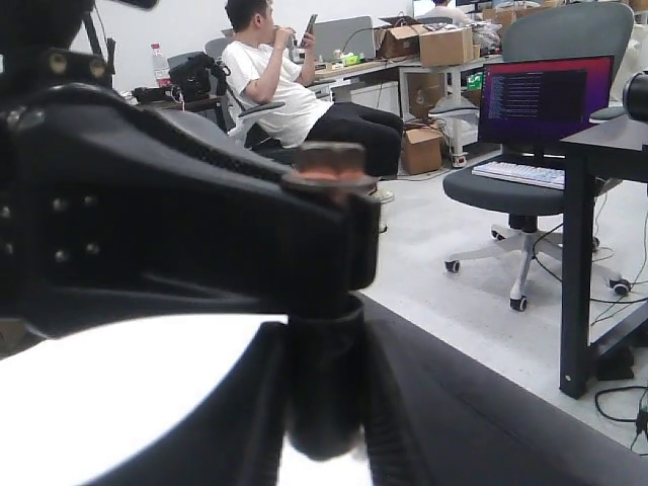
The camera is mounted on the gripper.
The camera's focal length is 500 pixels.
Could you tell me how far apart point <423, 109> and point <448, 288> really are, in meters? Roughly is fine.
1.93 meters

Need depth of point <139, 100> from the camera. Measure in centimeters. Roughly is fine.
200 centimeters

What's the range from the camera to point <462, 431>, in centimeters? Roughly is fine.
7 centimeters

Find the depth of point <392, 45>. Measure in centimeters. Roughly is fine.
354 centimeters

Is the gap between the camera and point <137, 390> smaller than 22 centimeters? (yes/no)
no

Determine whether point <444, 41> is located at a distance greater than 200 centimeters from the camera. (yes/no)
yes

